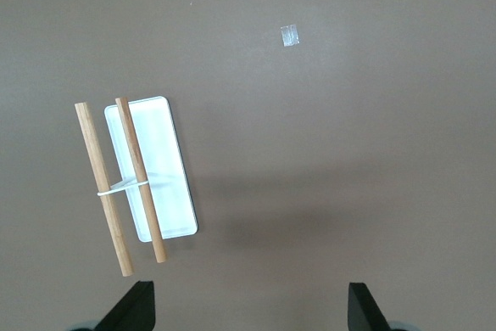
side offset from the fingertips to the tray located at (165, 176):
Left by 174 millimetres.
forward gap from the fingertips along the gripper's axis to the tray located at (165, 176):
393 millimetres.
